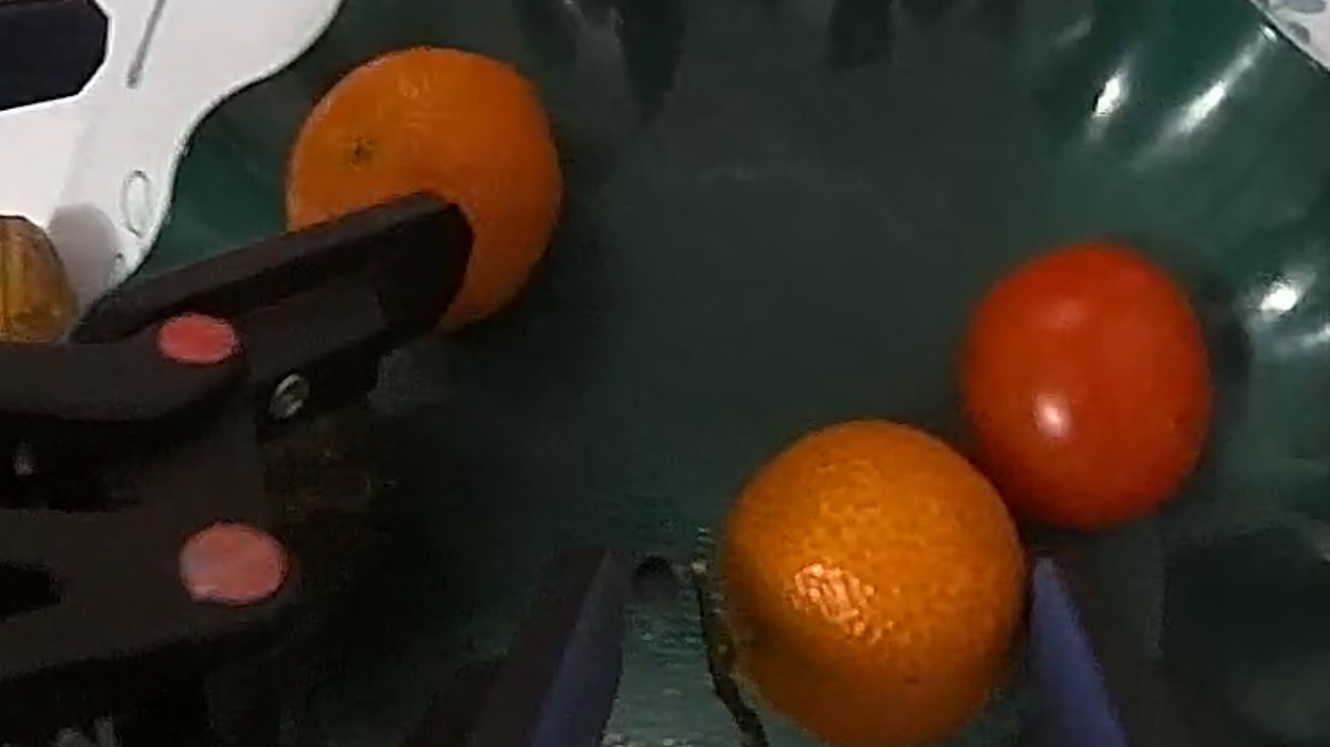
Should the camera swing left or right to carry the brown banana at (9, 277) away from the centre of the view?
Right

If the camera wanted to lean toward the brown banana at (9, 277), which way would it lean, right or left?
Left

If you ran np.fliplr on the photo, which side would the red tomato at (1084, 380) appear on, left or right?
Left

